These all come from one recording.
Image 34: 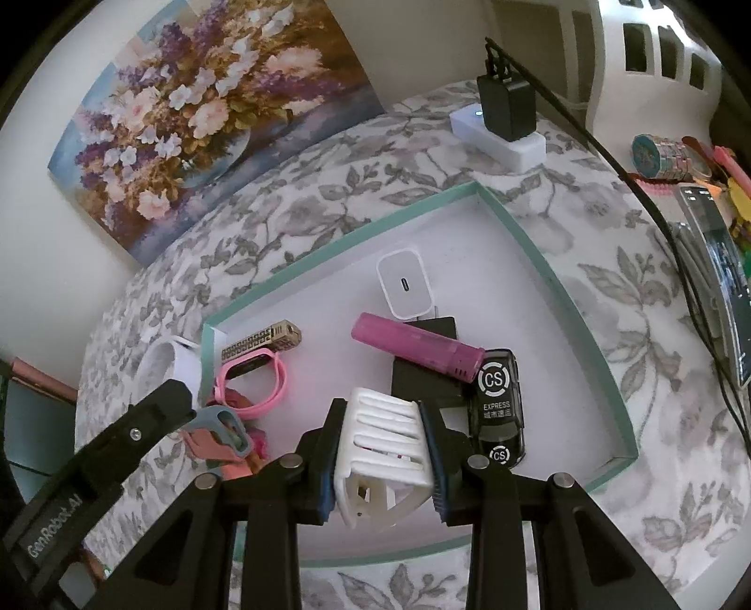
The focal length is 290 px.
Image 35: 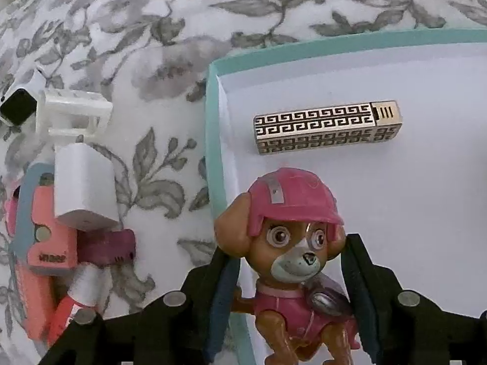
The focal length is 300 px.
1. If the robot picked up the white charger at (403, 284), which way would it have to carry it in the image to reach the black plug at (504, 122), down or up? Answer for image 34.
Up.
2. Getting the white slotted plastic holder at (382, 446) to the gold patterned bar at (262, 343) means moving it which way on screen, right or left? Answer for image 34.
Left.
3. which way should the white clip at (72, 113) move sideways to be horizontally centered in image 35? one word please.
Right.
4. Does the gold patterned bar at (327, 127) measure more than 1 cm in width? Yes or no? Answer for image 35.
Yes.
